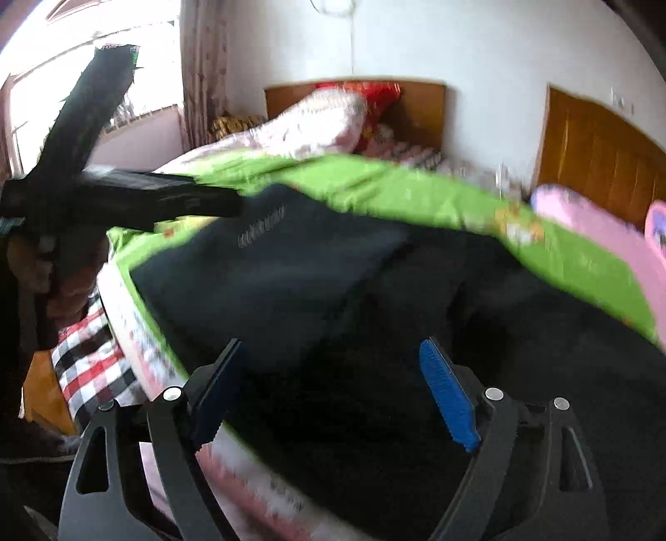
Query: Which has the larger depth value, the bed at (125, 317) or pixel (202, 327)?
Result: bed at (125, 317)
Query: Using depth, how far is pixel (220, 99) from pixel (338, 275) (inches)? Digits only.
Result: 100.8
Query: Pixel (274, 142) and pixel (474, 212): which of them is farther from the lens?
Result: pixel (274, 142)
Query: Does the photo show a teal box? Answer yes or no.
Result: no
